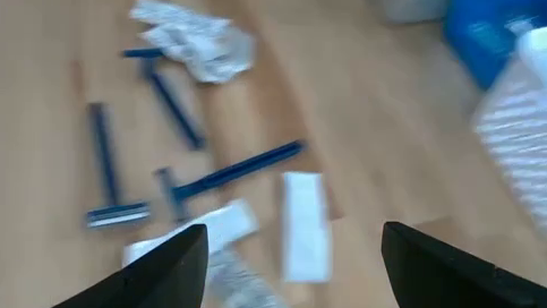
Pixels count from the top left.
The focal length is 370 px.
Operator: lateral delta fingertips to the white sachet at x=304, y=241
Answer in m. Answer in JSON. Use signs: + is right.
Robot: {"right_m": 0.015}
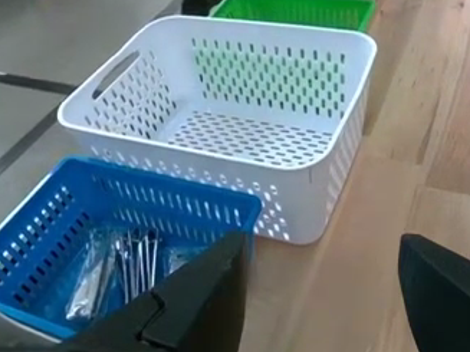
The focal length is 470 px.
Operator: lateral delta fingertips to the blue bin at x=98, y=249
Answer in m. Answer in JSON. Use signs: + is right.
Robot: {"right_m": -0.144}
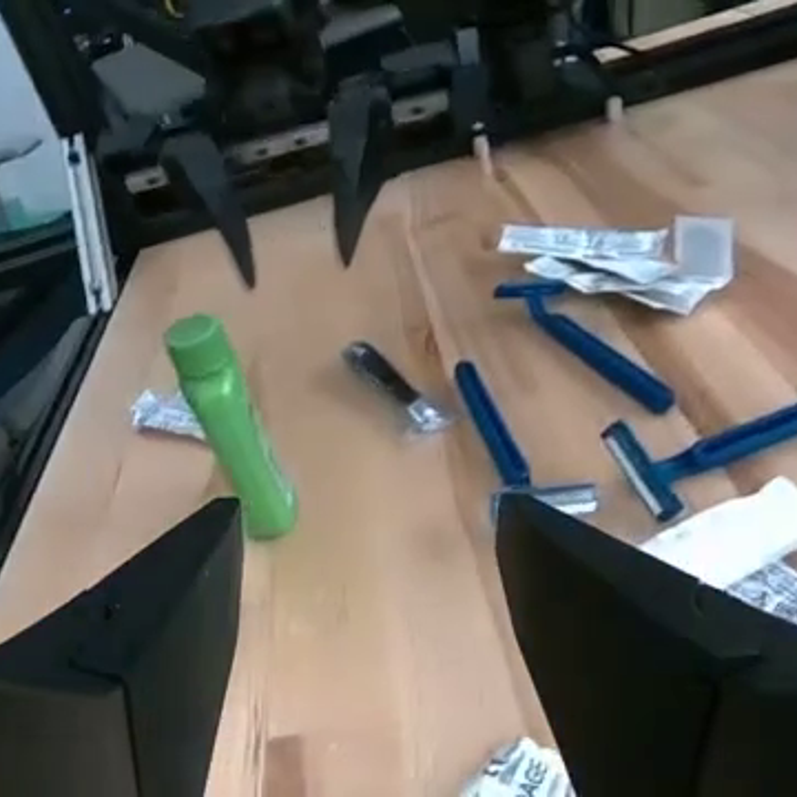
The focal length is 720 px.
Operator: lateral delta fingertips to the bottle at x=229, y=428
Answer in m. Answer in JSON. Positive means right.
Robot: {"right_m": -0.042}
